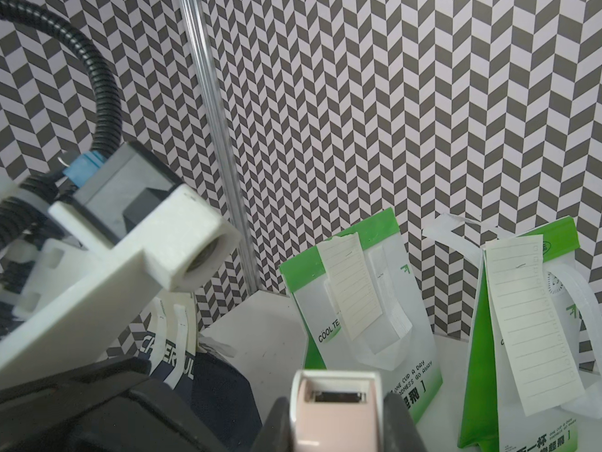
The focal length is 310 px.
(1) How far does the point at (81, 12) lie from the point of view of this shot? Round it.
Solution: Somewhere near 21 in.
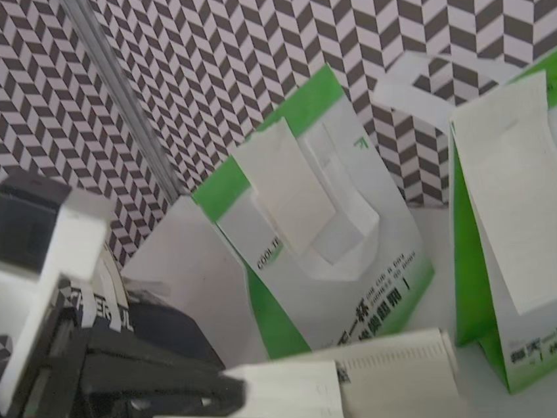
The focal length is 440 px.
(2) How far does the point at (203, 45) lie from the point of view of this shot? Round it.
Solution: Somewhere near 26 in.
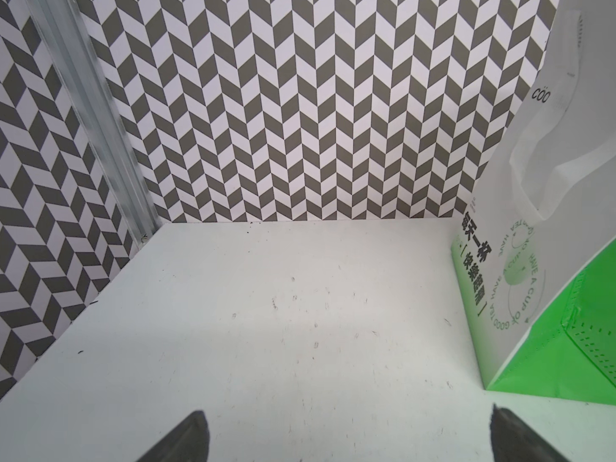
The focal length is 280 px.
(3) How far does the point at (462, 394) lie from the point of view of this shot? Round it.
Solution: Somewhere near 9 in.
